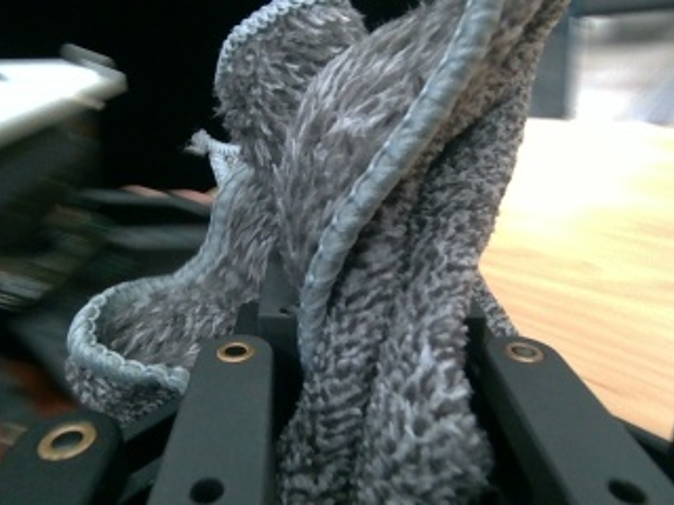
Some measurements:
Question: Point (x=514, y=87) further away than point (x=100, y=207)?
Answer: No

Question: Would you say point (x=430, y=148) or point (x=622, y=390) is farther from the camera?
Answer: Point (x=622, y=390)

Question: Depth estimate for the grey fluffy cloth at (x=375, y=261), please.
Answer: 0.076 m

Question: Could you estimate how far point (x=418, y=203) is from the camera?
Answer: 0.078 m

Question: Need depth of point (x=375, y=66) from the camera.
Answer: 0.079 m

